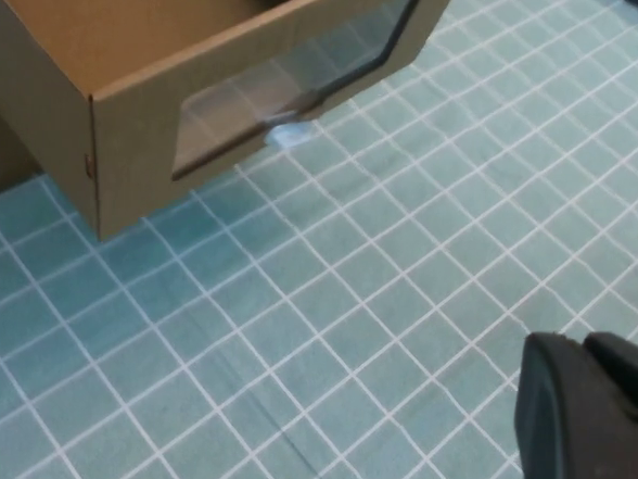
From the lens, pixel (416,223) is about 57cm away.
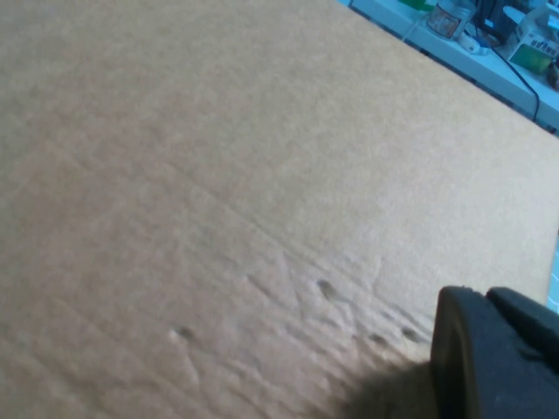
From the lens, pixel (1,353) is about 12cm away.
